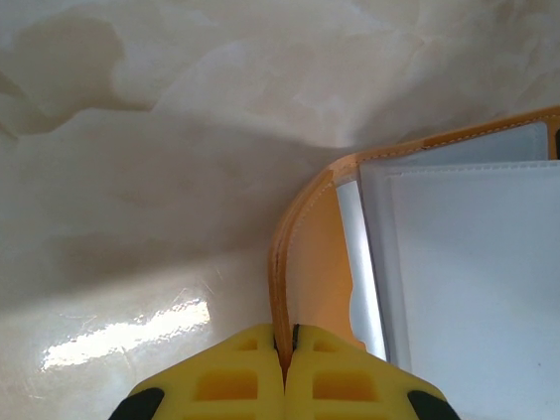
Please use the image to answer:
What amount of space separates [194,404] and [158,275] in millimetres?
68

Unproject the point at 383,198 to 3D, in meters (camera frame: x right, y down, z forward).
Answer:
(0.034, -0.004, 0.128)

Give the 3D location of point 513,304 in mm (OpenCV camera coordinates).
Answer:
(69, 28, 114)

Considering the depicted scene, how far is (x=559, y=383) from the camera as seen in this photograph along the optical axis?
0.117 m

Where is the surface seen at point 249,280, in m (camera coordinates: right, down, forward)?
(-0.010, 0.024, 0.132)

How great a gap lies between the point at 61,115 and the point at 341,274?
3.80 inches

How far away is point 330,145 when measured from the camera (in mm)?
131

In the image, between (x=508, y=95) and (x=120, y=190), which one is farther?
(x=508, y=95)

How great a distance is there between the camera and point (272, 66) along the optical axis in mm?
119

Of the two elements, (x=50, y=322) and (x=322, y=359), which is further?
(x=50, y=322)

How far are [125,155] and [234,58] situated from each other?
4.3 centimetres

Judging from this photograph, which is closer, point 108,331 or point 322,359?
point 322,359

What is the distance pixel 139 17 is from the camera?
10.4cm

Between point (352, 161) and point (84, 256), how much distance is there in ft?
0.292

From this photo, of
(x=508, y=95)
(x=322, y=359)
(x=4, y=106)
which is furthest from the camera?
(x=508, y=95)

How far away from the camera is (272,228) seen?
0.131 metres

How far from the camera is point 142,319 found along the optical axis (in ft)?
0.403

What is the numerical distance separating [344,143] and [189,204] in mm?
55

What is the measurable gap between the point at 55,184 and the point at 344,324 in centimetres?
9.9

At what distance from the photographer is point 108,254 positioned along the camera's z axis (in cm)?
11.5

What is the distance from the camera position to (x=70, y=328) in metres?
0.116

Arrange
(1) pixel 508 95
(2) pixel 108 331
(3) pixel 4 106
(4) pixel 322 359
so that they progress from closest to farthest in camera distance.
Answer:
(4) pixel 322 359 → (3) pixel 4 106 → (2) pixel 108 331 → (1) pixel 508 95

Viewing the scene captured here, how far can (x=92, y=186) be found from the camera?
0.110 metres
